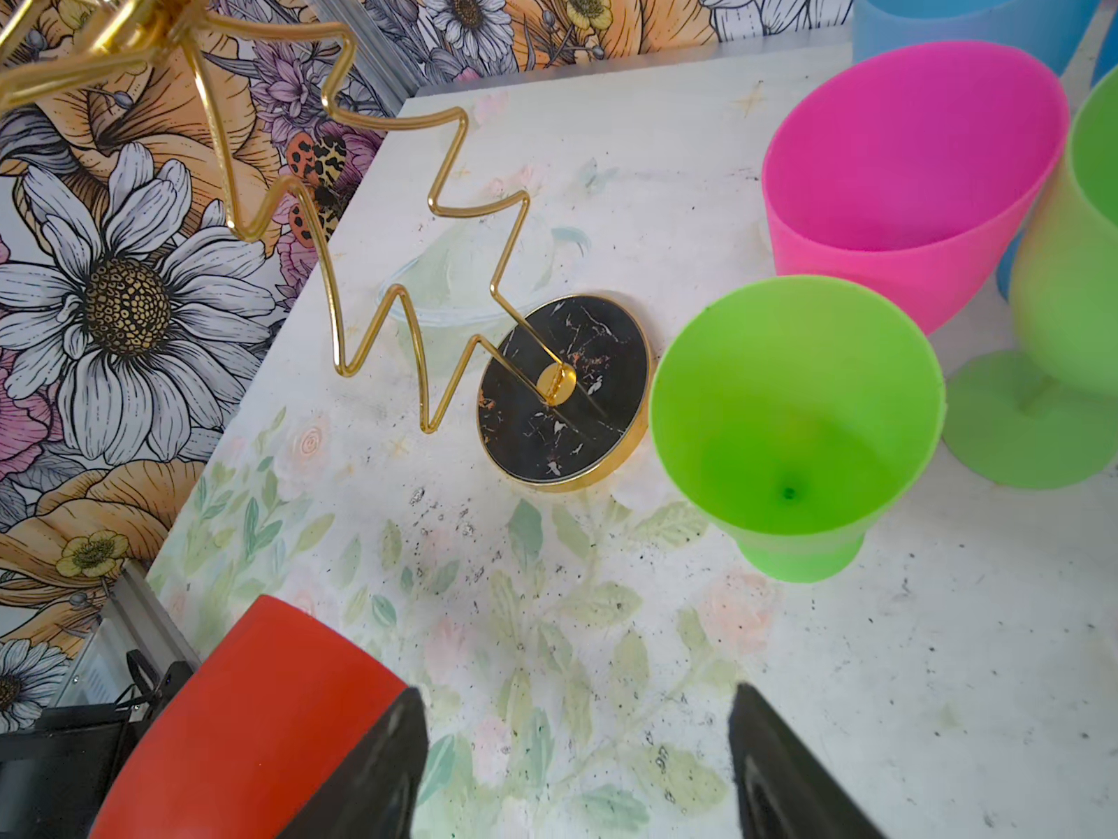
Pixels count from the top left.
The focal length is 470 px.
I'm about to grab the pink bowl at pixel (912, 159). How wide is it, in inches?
3.3 inches
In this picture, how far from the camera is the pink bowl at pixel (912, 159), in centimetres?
19.3 centimetres
